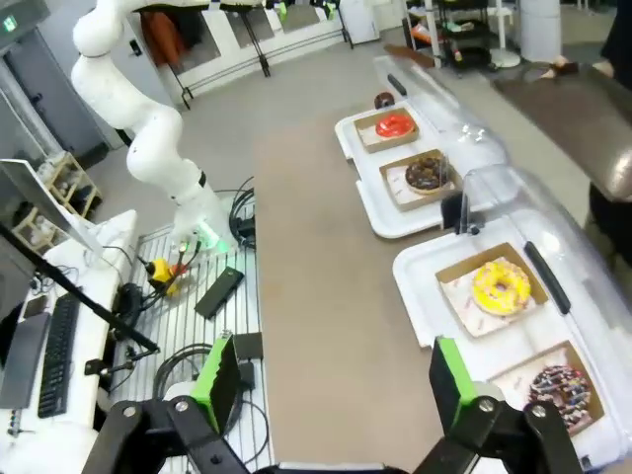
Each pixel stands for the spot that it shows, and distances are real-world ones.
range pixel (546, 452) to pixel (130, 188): 3.416 meters.
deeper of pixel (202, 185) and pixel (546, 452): Pixel (202, 185).
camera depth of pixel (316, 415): 0.498 meters.
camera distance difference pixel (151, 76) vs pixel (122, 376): 2.303 meters.
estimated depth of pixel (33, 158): 2.584 meters.
